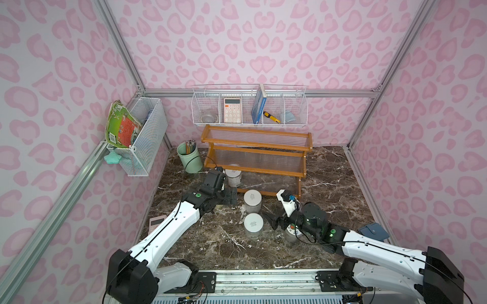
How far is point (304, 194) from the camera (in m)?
1.008
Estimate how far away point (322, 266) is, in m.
0.786
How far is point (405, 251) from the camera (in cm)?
46.9
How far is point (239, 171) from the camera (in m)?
0.959
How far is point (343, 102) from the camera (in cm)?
103.8
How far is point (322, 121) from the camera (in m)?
1.136
